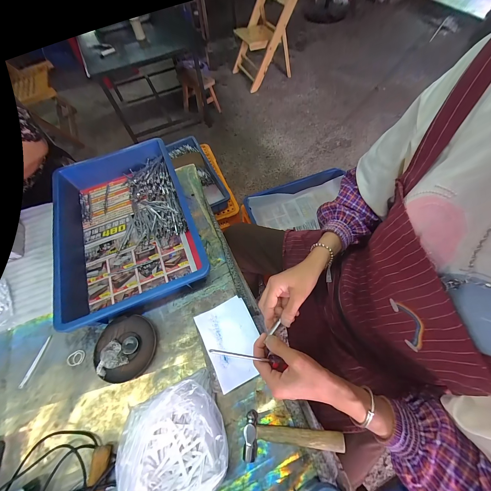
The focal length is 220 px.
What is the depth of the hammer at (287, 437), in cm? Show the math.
Edge pixels: (242, 435), (344, 435)
Actual size parallel to the image plane ≈ 16.1 cm
Size in the image = 344 - 242 = 102 px
Distance = focal length · actual size / size in the image = 220 · 16.1 / 102 = 34.7 cm
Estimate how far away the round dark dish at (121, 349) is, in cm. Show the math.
Edge pixels: (122, 316), (122, 383)
Actual size parallel to the image plane ≈ 13.2 cm
Size in the image = 383 - 316 = 67 px
Distance = focal length · actual size / size in the image = 220 · 13.2 / 67 = 43.3 cm
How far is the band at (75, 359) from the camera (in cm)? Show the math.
Edge pixels: (67, 364), (85, 352)
Actual size parallel to the image plane ≈ 4.3 cm
Size in the image = √((85 - 67)² + (364 - 352)²) = 22 px
Distance = focal length · actual size / size in the image = 220 · 4.3 / 22 = 43.0 cm
